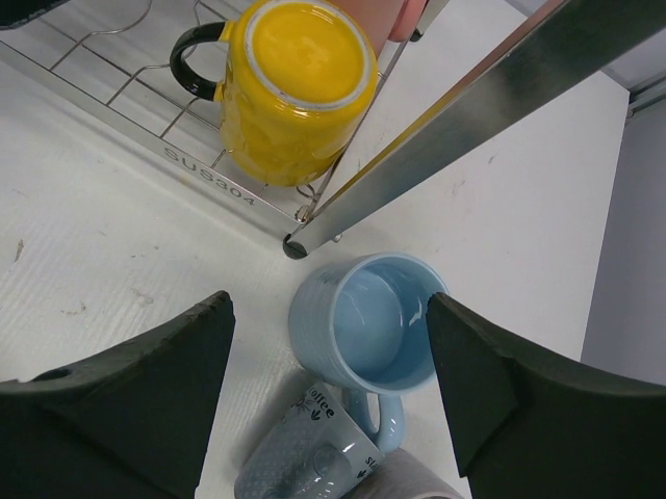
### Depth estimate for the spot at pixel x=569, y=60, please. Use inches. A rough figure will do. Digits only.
4

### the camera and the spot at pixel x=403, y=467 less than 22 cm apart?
No

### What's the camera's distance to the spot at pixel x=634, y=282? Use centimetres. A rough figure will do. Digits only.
43

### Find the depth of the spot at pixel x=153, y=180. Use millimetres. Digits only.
308

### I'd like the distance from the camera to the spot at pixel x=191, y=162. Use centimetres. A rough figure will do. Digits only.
25

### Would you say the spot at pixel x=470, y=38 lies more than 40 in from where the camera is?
No

